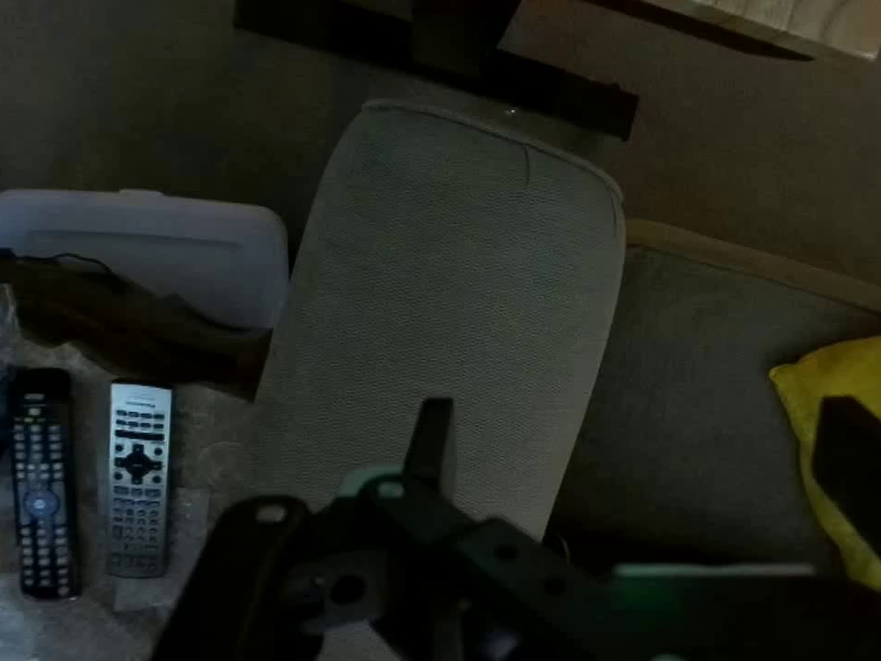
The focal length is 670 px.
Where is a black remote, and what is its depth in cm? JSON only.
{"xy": [44, 487], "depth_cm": 59.1}
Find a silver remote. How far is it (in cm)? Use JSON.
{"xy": [139, 478], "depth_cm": 60.5}
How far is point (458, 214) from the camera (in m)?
0.485
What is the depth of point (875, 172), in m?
1.184
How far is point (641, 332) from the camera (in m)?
0.805
